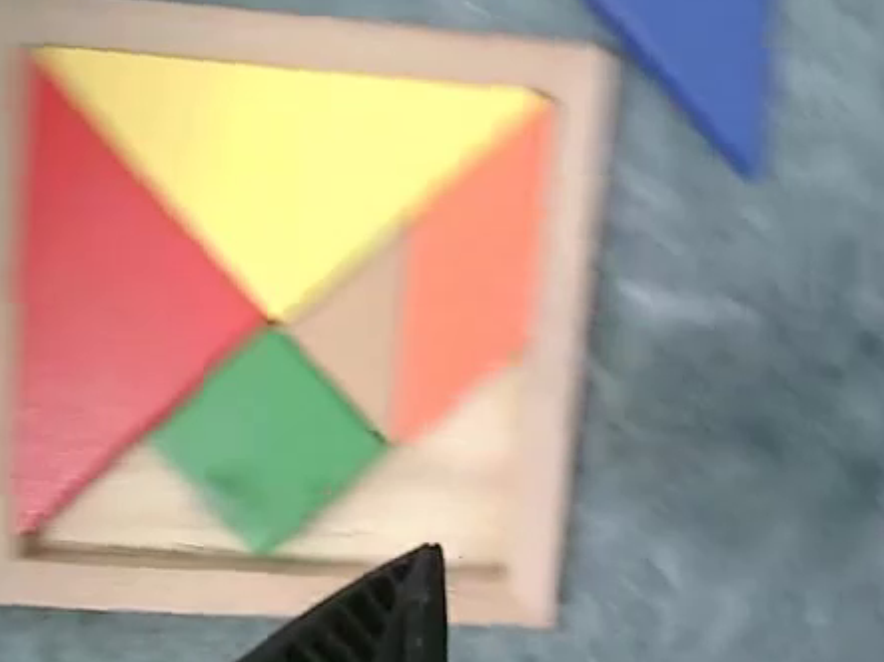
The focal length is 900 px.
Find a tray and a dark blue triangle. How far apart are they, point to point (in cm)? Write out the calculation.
Tray: pixel (557, 351), depth ~ 19.2 cm
Dark blue triangle: pixel (691, 20), depth ~ 18.7 cm
Offset in the image plane ~ 7.3 cm
Depth offset = 19.2 - 18.7 = 0.5 cm
Straight-line distance = sqrt(offset in the image plane**2 + depth offset**2) = sqrt(7.3**2 + 0.5**2) = 7.3 cm
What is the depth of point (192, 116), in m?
0.186
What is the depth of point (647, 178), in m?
0.196
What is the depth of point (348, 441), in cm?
19.3
